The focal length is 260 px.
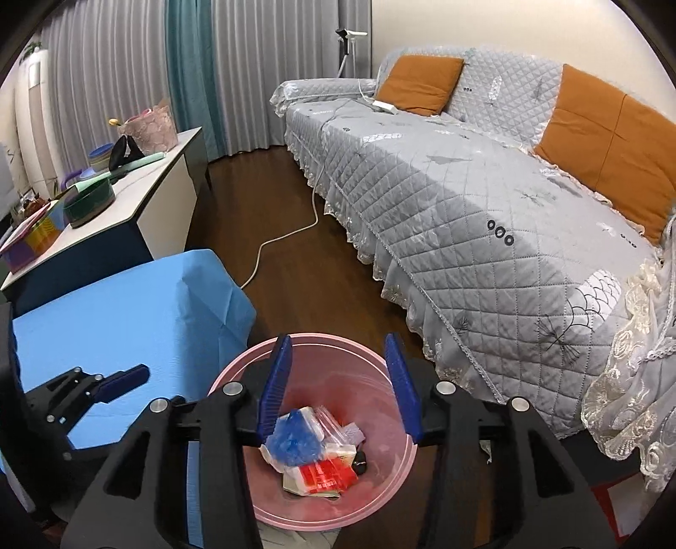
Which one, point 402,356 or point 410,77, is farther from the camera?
point 410,77

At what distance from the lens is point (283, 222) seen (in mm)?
1079

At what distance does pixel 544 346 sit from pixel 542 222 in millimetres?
177

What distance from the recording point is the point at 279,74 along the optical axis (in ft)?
5.228

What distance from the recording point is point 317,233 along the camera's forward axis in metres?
1.008

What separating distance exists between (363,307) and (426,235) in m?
0.347

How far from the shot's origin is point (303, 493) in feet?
0.992

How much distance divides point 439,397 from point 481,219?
1.064 ft

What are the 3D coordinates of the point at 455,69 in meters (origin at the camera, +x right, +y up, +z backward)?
(0.554, 0.975, -0.833)

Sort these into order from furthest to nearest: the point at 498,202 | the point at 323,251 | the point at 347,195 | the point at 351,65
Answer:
1. the point at 351,65
2. the point at 323,251
3. the point at 347,195
4. the point at 498,202

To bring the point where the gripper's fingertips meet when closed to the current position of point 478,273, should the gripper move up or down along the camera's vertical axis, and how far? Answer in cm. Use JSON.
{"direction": "up", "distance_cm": 4.2}

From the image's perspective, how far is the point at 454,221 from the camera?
1.209ft

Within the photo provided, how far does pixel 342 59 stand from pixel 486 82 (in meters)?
1.452

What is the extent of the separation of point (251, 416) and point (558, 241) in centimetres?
38.3

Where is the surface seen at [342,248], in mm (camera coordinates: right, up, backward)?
(14, 101, -934)

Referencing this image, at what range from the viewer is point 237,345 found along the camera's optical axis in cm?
48.6

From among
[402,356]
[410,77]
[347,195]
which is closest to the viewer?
[402,356]

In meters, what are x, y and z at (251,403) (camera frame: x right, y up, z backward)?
(-0.028, -0.042, -0.074)

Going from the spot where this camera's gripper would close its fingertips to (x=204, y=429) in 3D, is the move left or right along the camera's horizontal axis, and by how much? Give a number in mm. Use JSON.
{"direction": "left", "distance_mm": 40}

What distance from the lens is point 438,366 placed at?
0.494 m

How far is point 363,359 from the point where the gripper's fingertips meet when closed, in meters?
0.207

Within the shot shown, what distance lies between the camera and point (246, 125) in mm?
1810

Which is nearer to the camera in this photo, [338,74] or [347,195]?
[347,195]

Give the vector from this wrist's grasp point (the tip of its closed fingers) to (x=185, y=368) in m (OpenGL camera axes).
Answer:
(-0.192, -0.078, -0.140)

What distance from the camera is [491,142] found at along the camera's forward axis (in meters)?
0.641

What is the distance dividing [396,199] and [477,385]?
0.397m

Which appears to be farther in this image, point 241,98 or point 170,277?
point 241,98
